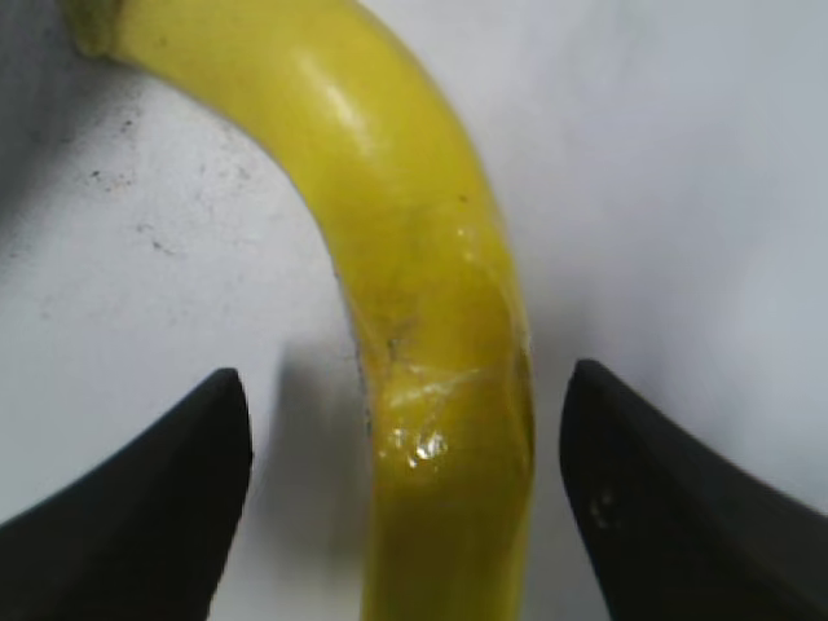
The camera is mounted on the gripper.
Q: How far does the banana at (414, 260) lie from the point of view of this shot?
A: The z-distance from the camera to the banana at (414, 260) is 10.2 cm.
